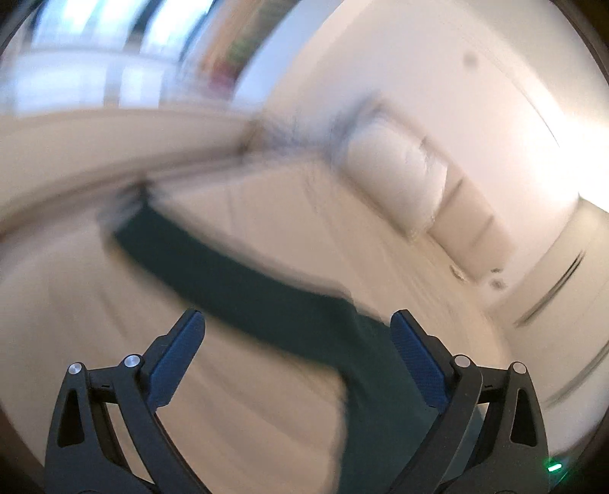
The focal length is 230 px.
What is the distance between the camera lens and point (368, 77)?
1619 millimetres

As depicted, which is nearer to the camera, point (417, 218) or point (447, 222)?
point (417, 218)

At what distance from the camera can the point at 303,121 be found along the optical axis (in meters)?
1.946

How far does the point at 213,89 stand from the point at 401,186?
173.3cm

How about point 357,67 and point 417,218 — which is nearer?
point 417,218

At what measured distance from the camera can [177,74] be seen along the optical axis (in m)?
1.415

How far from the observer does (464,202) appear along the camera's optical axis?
183.1 centimetres

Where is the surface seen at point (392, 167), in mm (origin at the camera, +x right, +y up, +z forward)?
(507, 430, 1145)

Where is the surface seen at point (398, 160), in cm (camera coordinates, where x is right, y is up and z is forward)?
(55.1, 47.8, 114.8)

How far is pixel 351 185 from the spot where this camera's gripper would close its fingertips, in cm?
122.7

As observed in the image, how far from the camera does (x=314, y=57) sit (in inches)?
56.81

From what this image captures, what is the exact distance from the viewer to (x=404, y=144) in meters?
1.180

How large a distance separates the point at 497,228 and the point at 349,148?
190.8 centimetres

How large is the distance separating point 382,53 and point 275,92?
1.077m

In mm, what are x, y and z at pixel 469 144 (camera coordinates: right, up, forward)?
(1606, 962, 1616)

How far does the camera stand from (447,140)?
1662 millimetres

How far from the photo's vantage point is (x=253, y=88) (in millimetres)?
1646

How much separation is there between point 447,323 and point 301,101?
6.561 ft

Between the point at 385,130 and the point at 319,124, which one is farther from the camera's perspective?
the point at 319,124

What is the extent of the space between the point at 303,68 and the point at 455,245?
2146mm

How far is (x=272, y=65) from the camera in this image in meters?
1.503

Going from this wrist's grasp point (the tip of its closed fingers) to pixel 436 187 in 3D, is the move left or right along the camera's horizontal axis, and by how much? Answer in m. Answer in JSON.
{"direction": "right", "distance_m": 0.816}

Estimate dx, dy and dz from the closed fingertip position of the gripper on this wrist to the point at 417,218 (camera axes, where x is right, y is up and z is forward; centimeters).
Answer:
(66.2, 19.6, 105.1)

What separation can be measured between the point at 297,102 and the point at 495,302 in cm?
318.5
